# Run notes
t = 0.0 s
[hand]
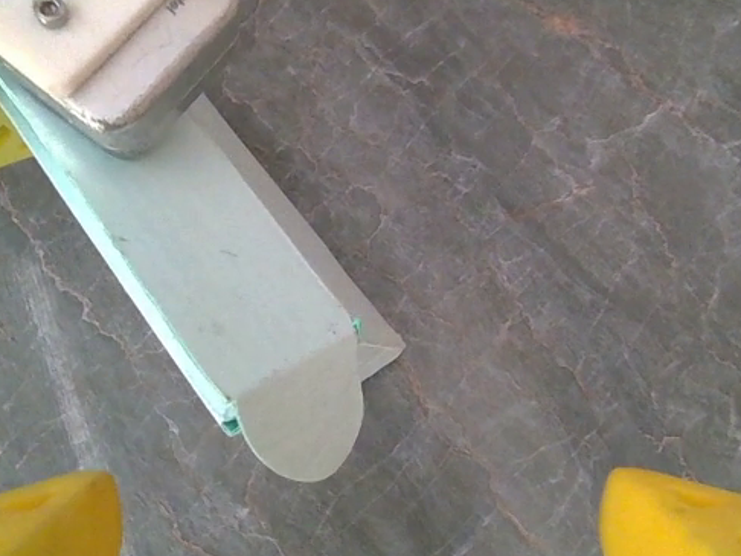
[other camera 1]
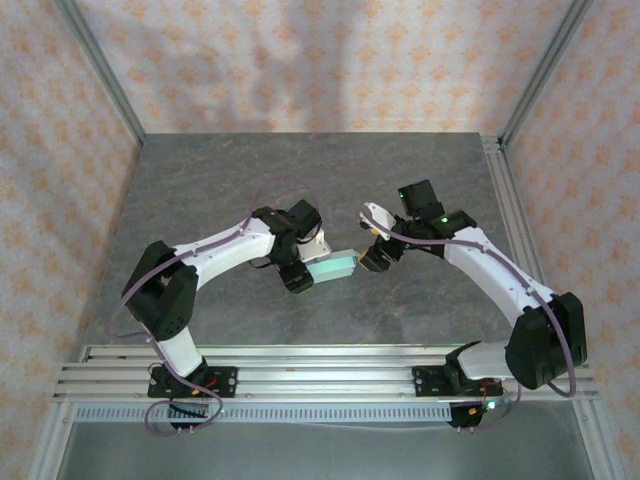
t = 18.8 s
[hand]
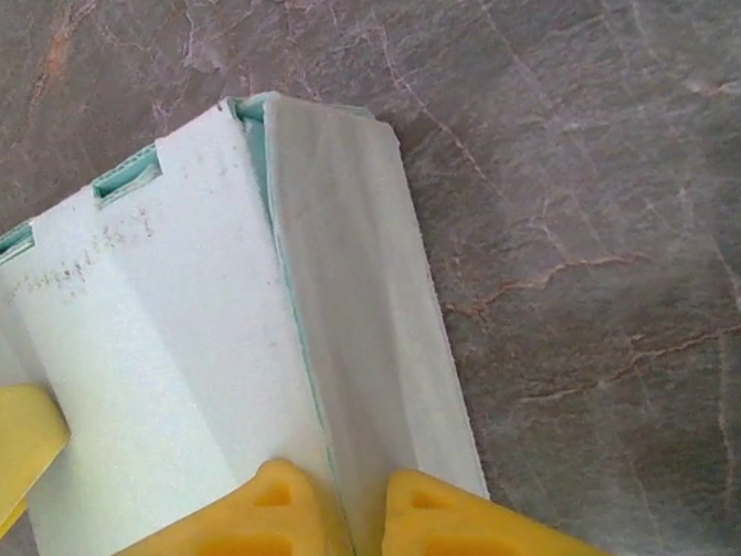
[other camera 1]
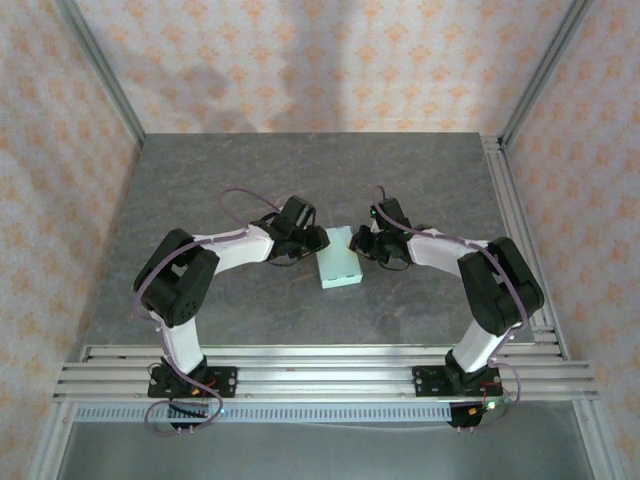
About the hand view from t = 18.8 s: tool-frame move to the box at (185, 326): left: 1 inch; up: 1 inch; forward: 1 inch
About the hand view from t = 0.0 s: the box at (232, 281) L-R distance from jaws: left: 1 inch
